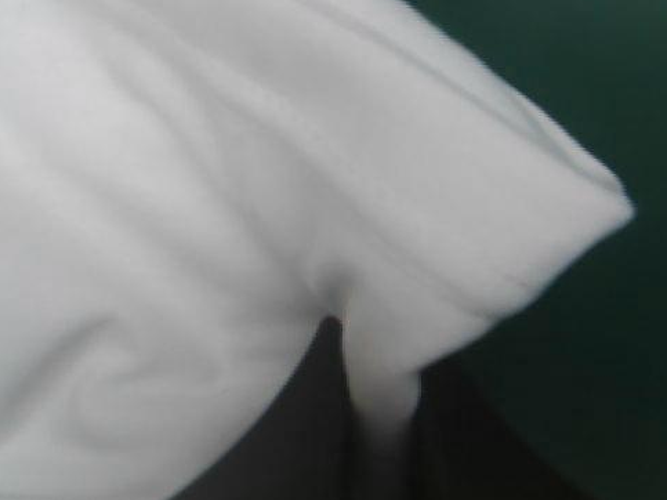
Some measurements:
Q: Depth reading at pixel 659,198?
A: 10.8 centimeters.
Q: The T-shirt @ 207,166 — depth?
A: 12.9 centimeters.
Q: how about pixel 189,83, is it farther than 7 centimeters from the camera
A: Yes.
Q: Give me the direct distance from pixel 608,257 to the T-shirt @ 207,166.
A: 7.3 centimeters.
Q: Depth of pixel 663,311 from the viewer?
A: 11.2 centimeters.
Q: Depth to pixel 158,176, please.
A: 13.1 centimeters.
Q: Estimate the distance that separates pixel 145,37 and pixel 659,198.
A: 9.5 centimeters.
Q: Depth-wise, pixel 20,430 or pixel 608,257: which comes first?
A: Pixel 608,257.
